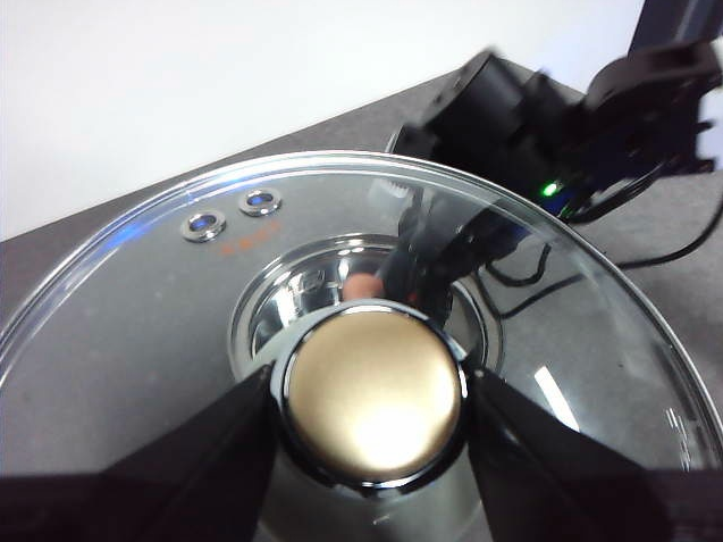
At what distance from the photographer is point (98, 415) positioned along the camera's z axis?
0.569ft

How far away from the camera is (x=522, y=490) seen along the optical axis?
0.095 metres

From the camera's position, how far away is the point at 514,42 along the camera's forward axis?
119.8cm

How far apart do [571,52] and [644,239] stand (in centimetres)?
81.9

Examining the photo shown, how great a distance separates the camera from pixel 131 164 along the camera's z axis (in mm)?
785

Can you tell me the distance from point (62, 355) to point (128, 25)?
2.137 ft

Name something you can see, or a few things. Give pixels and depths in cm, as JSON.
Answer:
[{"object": "lid", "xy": [170, 293], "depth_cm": 18.7}]

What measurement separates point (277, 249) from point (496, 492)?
0.411 ft

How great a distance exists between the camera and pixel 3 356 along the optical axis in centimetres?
16.6

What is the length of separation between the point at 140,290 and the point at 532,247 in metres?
0.147

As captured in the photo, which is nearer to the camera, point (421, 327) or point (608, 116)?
point (421, 327)

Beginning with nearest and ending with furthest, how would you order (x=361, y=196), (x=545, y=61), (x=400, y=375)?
1. (x=400, y=375)
2. (x=361, y=196)
3. (x=545, y=61)

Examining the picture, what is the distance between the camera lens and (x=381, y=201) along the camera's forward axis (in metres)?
0.212

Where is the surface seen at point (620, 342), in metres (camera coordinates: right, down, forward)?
(0.090, 0.025, 0.179)

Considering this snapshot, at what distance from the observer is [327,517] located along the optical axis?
118mm

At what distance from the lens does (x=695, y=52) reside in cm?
27.1

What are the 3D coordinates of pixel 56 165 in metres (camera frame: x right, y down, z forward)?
(-0.418, -0.145, 0.717)

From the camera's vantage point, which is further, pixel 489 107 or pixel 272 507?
pixel 489 107
